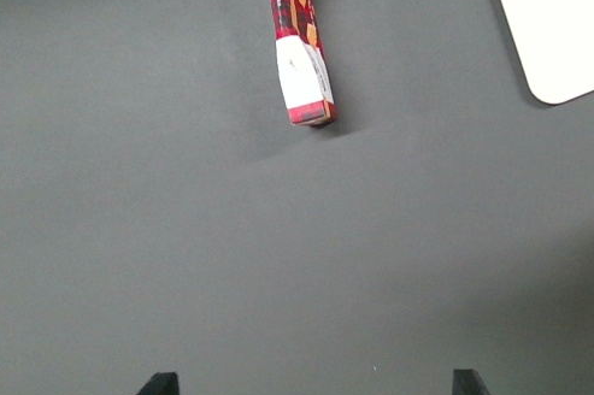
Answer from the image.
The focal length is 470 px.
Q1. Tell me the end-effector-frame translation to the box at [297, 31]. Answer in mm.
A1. You'd move 40 millimetres to the left, 202 millimetres up and 387 millimetres forward.

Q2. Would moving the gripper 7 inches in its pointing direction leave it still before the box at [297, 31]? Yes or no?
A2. yes

